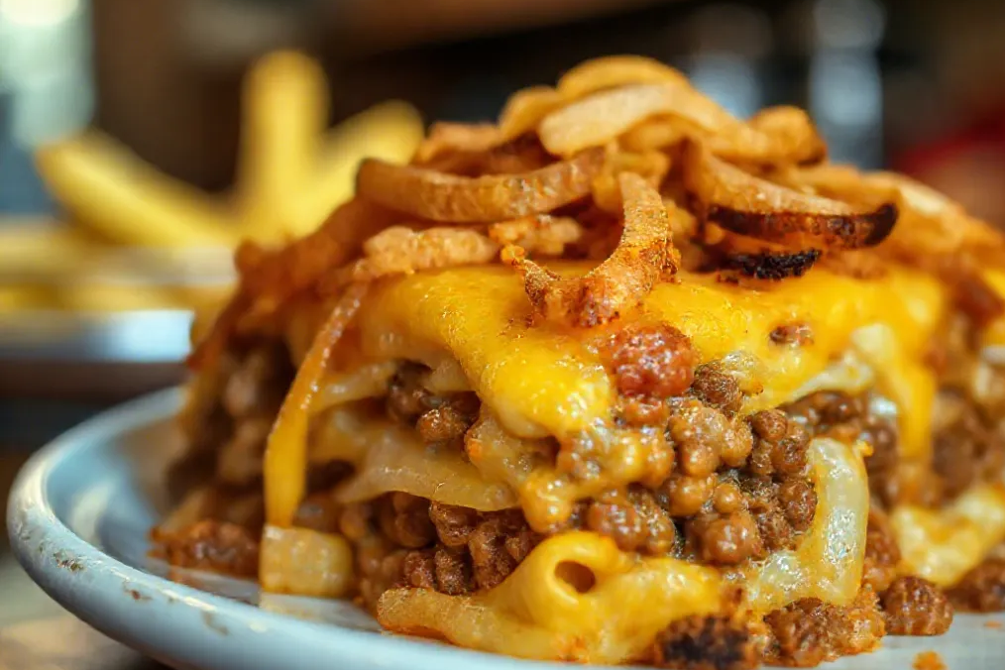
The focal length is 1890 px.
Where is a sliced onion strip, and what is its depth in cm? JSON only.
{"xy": [297, 416], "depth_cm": 21.5}
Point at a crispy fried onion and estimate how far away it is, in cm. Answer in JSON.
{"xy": [683, 121], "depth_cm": 22.4}
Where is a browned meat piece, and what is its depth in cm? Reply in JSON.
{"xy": [826, 630], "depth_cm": 19.2}
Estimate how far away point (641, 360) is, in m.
0.189
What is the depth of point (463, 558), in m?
0.200
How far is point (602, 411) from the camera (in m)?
0.188
